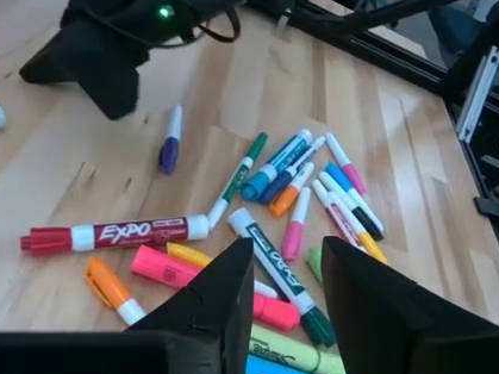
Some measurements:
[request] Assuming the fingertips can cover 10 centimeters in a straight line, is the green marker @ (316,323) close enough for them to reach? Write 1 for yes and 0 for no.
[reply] 0
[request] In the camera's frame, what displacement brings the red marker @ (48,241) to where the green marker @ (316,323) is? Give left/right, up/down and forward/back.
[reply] right by 17.2 centimeters, down by 6.5 centimeters and forward by 4.2 centimeters
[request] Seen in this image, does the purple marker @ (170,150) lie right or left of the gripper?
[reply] left
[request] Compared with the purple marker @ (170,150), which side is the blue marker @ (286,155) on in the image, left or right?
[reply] right
